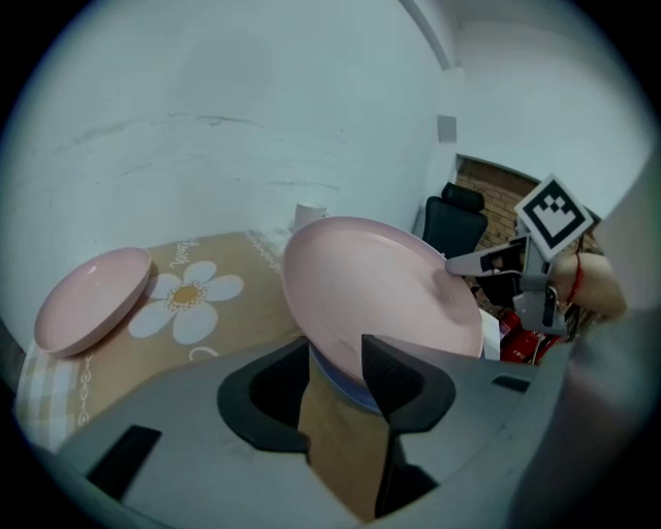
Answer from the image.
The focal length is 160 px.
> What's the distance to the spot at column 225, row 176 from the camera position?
12.1 inches
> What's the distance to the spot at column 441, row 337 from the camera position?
5.4 inches
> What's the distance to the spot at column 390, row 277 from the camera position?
7.0 inches
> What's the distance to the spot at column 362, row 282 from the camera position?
6.2 inches
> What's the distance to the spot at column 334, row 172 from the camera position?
20.1 inches
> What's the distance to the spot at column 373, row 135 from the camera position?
21.2 inches
